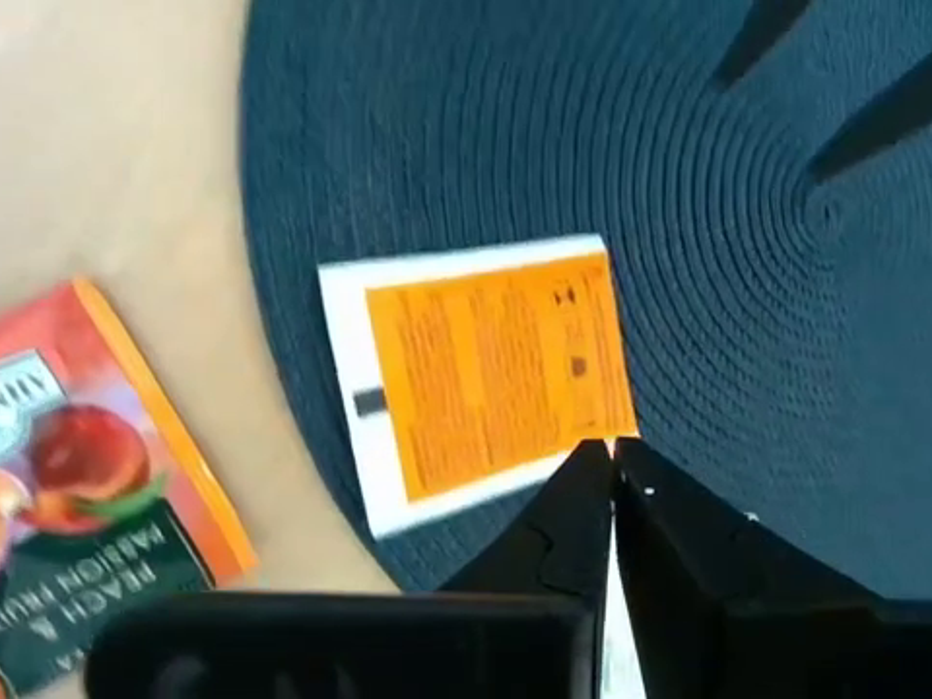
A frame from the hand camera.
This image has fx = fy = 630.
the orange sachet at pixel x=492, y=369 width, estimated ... 86 millimetres.
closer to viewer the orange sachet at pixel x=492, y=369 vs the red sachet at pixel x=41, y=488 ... The red sachet.
